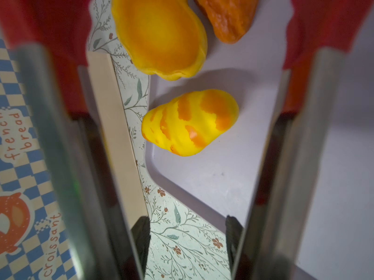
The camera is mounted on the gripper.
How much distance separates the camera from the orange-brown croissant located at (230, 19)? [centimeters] 11.7
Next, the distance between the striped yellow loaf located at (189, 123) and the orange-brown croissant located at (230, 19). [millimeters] 83
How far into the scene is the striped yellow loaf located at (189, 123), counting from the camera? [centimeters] 14.3
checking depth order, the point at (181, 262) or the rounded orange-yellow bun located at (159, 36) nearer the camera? rounded orange-yellow bun located at (159, 36)
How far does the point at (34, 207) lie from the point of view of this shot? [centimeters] 17.0
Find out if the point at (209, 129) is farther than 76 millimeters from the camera Yes
